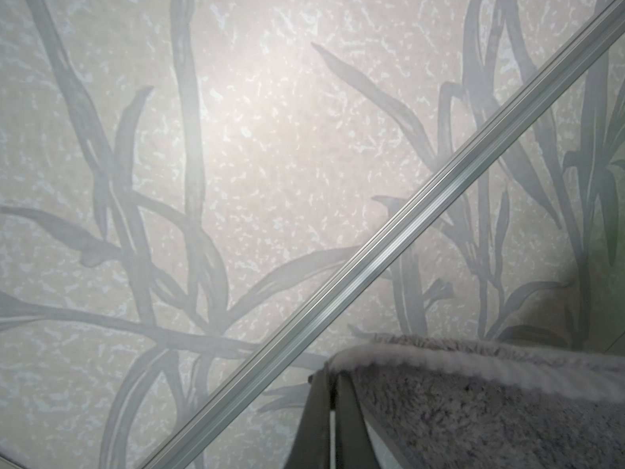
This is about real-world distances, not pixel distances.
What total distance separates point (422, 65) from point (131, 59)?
310 mm

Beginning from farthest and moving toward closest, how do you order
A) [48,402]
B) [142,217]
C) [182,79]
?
[48,402]
[142,217]
[182,79]

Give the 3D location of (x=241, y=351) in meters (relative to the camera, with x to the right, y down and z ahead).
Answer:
(-0.087, 0.137, 0.345)

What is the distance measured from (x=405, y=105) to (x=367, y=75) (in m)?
0.056

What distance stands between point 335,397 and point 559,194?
17.53 inches

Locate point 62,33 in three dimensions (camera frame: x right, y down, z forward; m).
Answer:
(-0.232, -0.176, 0.270)

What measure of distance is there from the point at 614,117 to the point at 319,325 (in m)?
0.486

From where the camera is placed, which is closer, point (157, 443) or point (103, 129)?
point (103, 129)

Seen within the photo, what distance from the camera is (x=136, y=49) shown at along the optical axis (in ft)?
0.909

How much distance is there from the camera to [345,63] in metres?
0.296

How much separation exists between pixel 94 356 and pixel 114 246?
12.4 cm

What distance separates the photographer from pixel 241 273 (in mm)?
329

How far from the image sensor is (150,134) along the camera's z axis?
0.961 feet

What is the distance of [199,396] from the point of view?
0.349 m

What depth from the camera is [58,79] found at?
0.277 meters

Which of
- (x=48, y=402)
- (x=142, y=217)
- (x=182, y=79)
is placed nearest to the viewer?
(x=182, y=79)

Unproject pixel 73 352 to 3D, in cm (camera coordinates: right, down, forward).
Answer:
(-26.7, 12.3, 32.5)

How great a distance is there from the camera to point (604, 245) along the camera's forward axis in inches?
14.52

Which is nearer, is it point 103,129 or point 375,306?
point 103,129

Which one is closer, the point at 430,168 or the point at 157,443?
the point at 430,168

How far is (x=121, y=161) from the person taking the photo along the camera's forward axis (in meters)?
0.295

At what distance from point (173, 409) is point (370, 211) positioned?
1.099 feet

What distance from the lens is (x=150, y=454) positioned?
354 millimetres
